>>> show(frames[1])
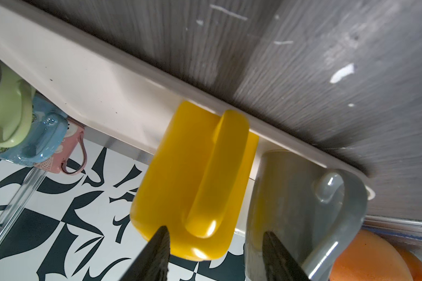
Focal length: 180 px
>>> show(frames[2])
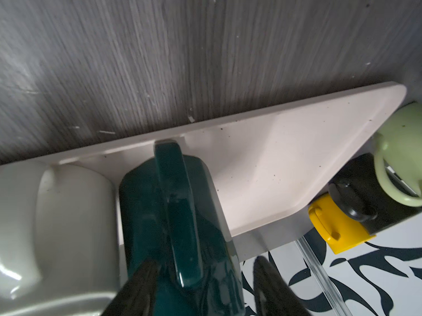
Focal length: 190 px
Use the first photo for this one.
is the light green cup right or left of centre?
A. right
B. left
B.
